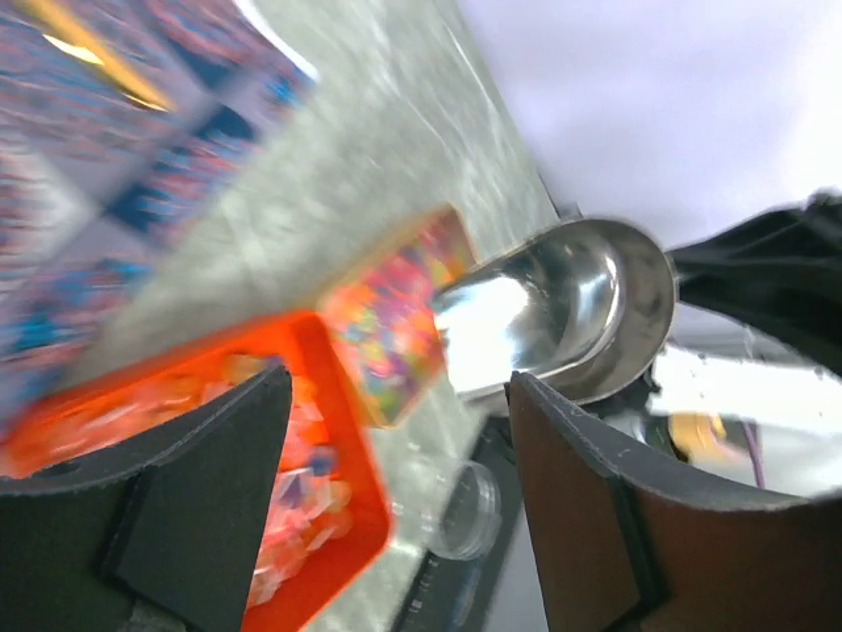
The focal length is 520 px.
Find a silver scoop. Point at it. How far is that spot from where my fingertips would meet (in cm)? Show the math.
Where the fingertips would meet: at (398, 380), depth ≈ 14.9 cm
Silver scoop: at (571, 310), depth ≈ 31.3 cm
Ahead = object depth − fingertip depth = 31.3 − 14.9 = 16.4 cm
Right of the fingertips ≈ 9.8 cm
Down from the fingertips ≈ -2.3 cm
Distance = √(ahead² + right² + down²) = √(16.4² + 9.8² + (-2.3)²) = 19.2 cm
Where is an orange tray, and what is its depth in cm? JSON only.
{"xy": [296, 336], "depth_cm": 37.2}
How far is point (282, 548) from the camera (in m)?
0.360
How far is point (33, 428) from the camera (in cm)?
26.3
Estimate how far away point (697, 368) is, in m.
0.516
